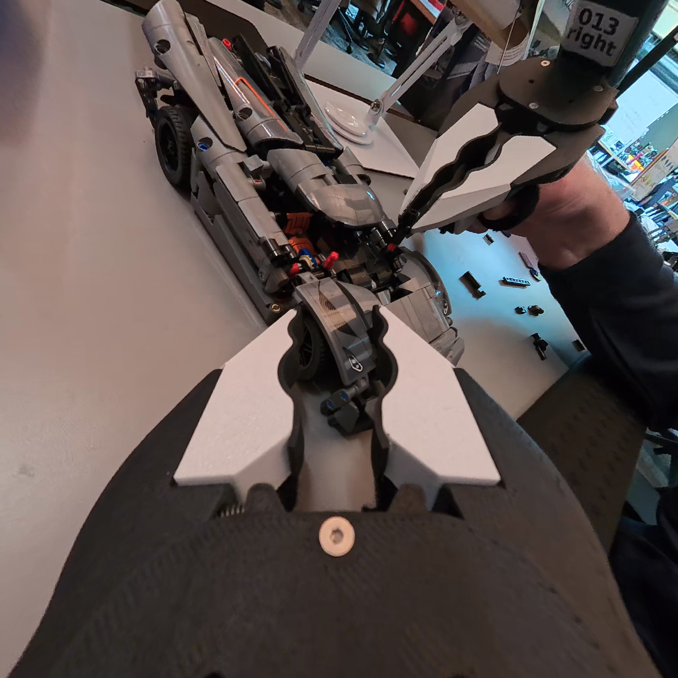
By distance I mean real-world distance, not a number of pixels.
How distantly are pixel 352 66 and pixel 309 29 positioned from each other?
315mm

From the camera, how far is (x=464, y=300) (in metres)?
0.313

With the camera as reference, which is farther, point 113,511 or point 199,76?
point 199,76

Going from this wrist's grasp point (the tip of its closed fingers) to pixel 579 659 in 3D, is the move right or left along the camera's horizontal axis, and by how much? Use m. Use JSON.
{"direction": "right", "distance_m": 0.031}

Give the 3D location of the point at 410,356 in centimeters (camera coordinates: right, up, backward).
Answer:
(2.5, -0.6, -9.8)

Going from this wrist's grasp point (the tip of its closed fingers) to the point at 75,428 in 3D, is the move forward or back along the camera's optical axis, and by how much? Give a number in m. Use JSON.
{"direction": "back", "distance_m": 0.036}

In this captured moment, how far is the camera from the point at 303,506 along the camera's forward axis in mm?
142

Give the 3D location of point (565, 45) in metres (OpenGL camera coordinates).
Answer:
(0.153, 0.198, -0.192)

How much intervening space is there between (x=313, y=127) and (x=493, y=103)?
0.129 m

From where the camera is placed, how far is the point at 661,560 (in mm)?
227

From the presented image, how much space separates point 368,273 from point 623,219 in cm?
25.8

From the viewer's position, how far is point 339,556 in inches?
1.86

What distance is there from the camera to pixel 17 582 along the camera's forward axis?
9.2 centimetres

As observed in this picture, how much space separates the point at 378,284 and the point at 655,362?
34.0cm

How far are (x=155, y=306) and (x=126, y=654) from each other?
0.149 metres

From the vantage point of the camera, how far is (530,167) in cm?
18.0

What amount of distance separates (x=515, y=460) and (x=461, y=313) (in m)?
0.254

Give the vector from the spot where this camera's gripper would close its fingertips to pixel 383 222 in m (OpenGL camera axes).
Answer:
(0.030, 0.063, -0.040)

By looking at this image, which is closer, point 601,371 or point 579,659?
point 579,659

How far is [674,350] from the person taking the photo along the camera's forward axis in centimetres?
29.2

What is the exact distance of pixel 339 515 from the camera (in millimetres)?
52

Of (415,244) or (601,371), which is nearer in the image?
(415,244)

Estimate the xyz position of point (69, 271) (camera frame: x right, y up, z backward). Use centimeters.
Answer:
(-13.5, 3.4, -14.2)

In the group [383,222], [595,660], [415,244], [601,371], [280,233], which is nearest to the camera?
[595,660]

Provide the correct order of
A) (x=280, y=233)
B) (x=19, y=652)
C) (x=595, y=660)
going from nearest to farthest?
(x=595, y=660) < (x=19, y=652) < (x=280, y=233)

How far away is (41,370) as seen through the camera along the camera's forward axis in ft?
0.391

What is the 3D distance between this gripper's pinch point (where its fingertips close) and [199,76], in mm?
159
